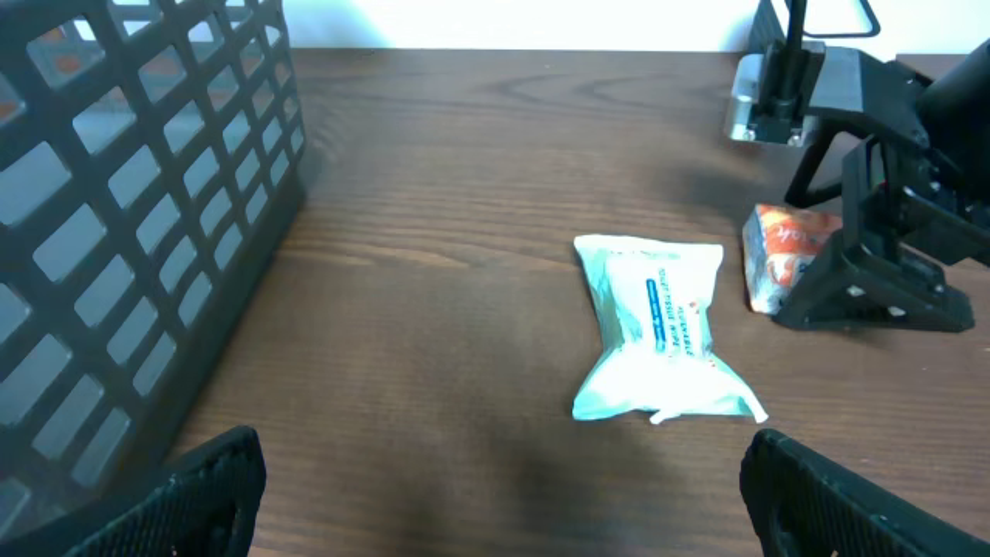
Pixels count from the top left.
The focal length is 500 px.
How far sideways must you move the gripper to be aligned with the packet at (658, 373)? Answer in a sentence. Measured left/right from the fingertips, the packet at (658, 373) sits 7.1 cm right.
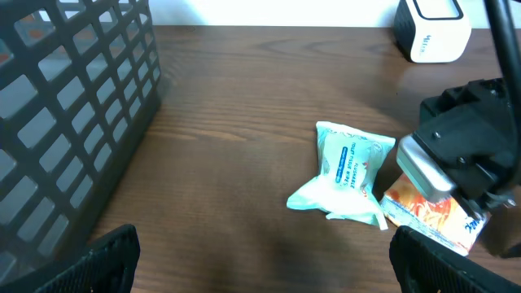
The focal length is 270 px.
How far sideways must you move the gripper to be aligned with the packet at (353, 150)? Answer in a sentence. Measured left/right from the fingertips, the packet at (353, 150) sits 8.5 cm right.
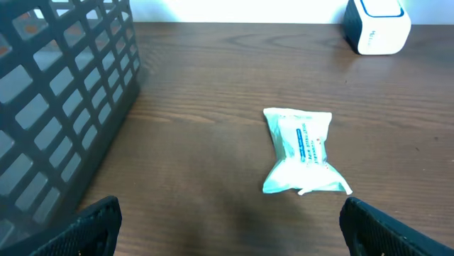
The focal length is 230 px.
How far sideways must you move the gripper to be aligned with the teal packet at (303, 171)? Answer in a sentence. Measured left/right from the fingertips, the teal packet at (303, 171) sits 7.2 cm right.
